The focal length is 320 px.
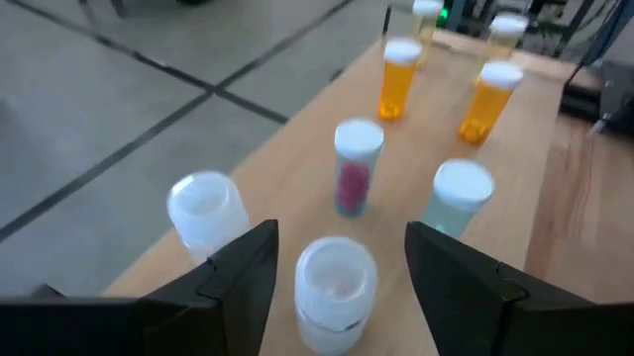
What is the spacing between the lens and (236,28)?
8.184ft

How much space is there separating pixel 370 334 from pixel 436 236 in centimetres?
9.7

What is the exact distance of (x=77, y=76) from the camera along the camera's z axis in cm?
202.6

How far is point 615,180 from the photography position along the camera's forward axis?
429 millimetres

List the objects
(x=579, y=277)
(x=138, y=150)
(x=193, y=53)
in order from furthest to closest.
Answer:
(x=193, y=53)
(x=138, y=150)
(x=579, y=277)

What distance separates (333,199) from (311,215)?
20 millimetres

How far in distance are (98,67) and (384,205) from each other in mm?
2527

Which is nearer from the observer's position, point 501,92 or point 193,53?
point 501,92

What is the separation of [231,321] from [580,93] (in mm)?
665

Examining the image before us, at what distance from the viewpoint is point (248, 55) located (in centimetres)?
222.0

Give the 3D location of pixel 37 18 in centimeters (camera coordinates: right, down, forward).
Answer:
(-226.4, -130.7, 255.5)

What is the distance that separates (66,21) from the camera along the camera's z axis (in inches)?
99.96

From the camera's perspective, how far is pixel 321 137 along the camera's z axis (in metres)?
0.261

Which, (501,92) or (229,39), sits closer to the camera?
(501,92)

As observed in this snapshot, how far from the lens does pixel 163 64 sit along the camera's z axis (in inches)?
83.81

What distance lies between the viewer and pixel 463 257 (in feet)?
0.252

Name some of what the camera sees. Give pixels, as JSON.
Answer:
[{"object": "white bottle", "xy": [337, 282]}]

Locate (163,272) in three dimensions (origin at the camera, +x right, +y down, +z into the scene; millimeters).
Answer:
(-89, 53, 183)
